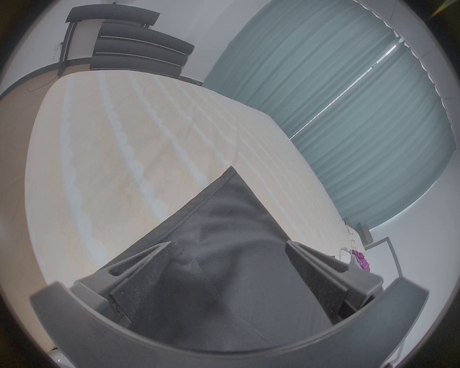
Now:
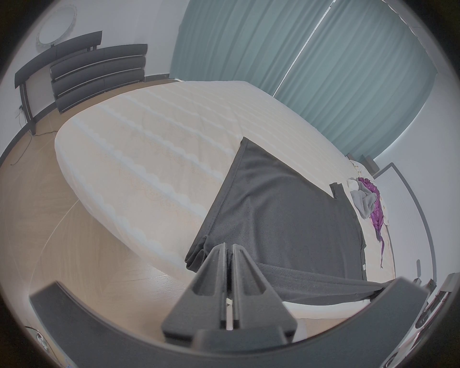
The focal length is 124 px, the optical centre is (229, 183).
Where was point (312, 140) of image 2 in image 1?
[316, 195]
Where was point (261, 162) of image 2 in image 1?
[242, 211]
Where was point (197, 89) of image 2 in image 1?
[212, 98]
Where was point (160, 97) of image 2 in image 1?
[162, 88]
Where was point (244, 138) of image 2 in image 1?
[231, 168]
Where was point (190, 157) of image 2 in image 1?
[134, 166]
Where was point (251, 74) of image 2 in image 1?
[277, 111]
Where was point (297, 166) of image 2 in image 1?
[291, 225]
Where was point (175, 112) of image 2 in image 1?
[166, 107]
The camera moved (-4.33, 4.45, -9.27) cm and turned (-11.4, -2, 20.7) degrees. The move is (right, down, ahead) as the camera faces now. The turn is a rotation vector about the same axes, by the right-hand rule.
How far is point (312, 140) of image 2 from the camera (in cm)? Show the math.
Match in image 1: (316, 195)
Lens distortion: too large to triangulate
Depth ≈ 67.8 cm
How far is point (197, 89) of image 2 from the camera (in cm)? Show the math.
Match in image 1: (212, 98)
Lens distortion: too large to triangulate
Depth ≈ 45.7 cm
